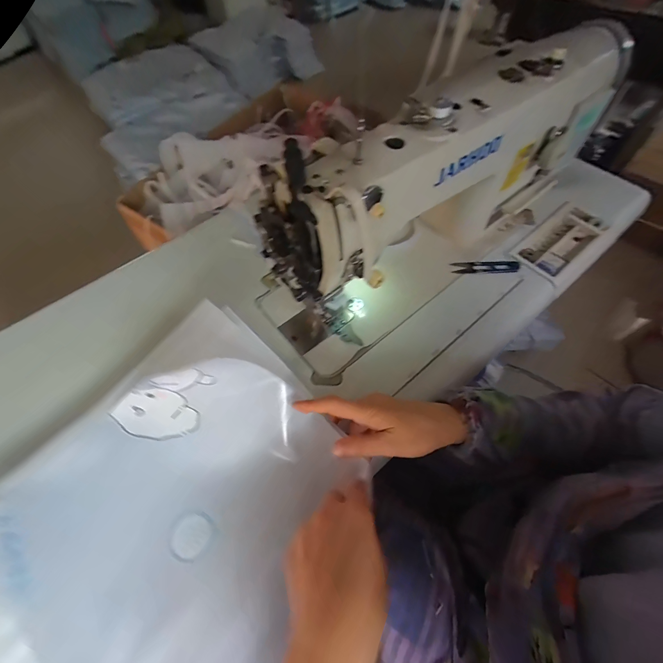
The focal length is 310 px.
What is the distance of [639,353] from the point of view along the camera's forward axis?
1048 millimetres

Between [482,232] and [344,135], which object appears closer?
[482,232]

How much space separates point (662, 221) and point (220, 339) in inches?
69.88

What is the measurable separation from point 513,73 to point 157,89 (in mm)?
2220

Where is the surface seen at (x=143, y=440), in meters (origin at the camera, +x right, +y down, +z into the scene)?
(-0.223, 0.129, 0.373)

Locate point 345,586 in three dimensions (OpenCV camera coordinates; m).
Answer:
(0.010, 0.185, 0.229)

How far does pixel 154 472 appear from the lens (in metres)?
0.362

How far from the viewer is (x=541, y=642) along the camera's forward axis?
22.4 cm

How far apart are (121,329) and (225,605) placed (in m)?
0.462

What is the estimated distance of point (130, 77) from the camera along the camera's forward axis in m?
1.800

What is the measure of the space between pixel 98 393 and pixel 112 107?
219.8 centimetres

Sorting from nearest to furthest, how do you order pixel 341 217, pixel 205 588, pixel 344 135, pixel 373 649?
pixel 373 649 < pixel 341 217 < pixel 205 588 < pixel 344 135

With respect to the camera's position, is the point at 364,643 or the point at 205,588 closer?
the point at 364,643

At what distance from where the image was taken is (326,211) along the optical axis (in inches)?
11.15

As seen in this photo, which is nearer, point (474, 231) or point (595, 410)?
point (595, 410)

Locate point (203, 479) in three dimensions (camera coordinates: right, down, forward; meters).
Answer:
(-0.146, 0.168, 0.359)

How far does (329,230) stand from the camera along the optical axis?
0.296 meters

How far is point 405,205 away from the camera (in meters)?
0.380

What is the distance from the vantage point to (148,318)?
1.903 feet

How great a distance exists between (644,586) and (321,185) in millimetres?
363

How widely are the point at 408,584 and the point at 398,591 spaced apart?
16mm

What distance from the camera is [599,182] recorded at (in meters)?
0.584

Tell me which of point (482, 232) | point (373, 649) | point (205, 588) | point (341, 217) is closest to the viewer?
point (373, 649)
